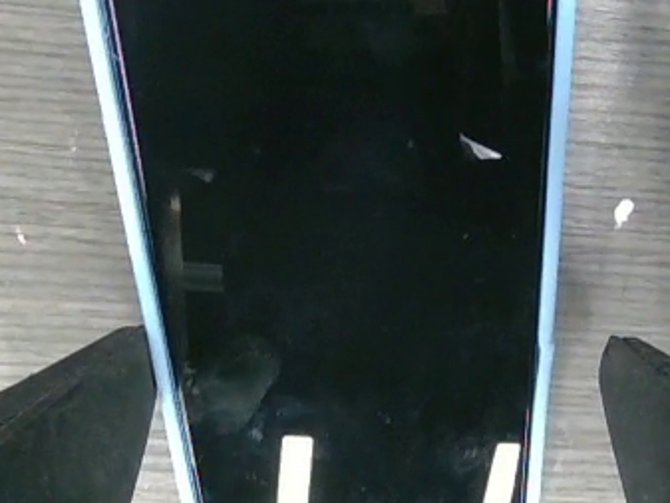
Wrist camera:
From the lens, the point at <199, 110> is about 0.13 metres away.
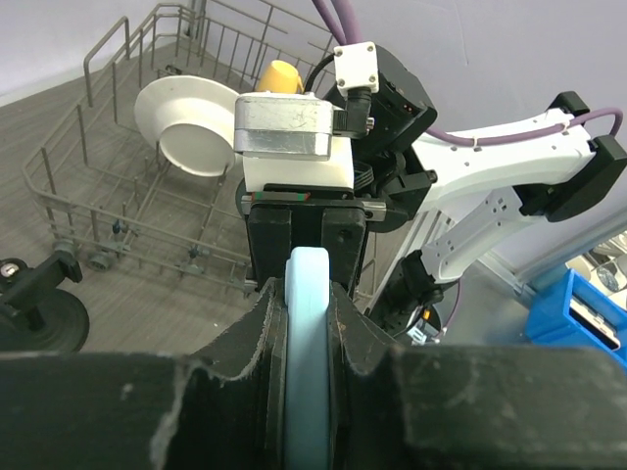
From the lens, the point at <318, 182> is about 0.21 metres away.
